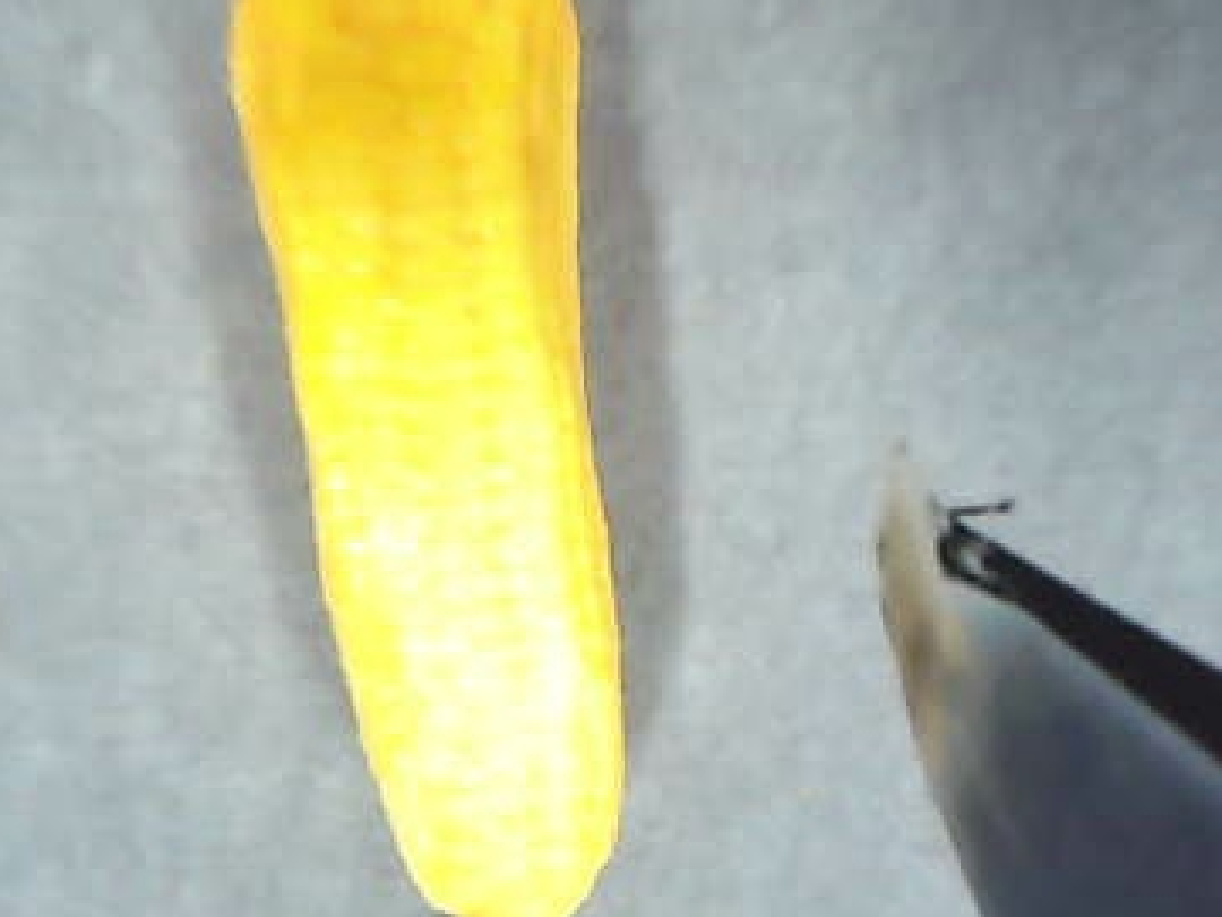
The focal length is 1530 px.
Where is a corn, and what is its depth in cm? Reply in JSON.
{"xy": [426, 487], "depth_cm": 17.4}
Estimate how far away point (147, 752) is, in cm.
22.4
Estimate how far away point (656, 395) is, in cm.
21.2
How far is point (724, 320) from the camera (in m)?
0.210
